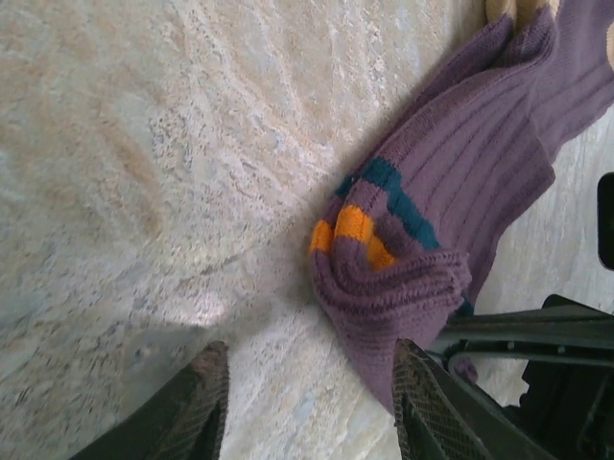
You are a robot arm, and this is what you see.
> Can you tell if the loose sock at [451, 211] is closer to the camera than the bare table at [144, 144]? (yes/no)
no
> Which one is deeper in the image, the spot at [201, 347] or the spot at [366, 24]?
the spot at [366, 24]
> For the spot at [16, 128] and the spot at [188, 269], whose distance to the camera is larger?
the spot at [188, 269]
